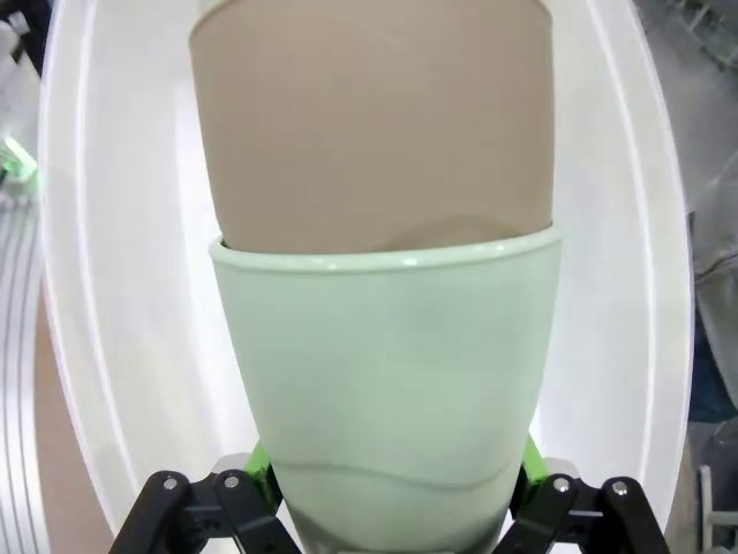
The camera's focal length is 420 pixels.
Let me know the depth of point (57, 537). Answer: 25.0 centimetres
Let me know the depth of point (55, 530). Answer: 25.2 centimetres
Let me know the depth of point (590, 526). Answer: 7.9 centimetres
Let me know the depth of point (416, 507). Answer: 7.9 centimetres
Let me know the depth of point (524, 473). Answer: 10.0 centimetres
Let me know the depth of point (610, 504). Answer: 7.6 centimetres
